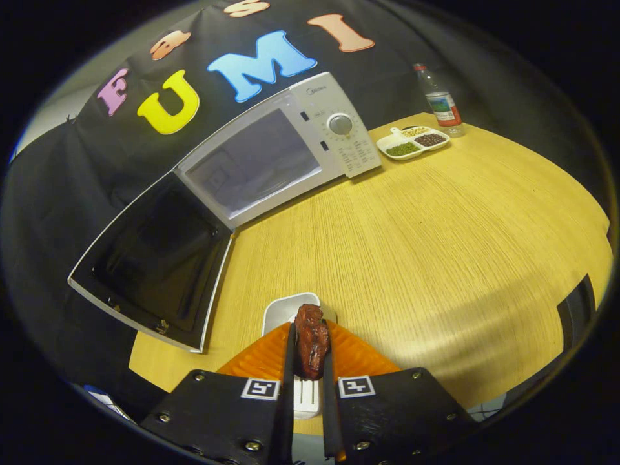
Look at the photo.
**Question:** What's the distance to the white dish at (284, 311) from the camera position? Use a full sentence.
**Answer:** As far as I can tell, the white dish at (284, 311) is 21.5 cm from the camera.

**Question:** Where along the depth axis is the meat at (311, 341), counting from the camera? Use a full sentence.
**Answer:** The camera sees the meat at (311, 341) at a depth of 10.1 cm.

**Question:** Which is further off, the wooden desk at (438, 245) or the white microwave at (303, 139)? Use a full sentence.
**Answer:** From the camera's viewpoint, the farther of the wooden desk at (438, 245) and the white microwave at (303, 139) is the white microwave.

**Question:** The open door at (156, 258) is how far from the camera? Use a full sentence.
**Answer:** The open door at (156, 258) appears at a camera distance of 27.2 cm.

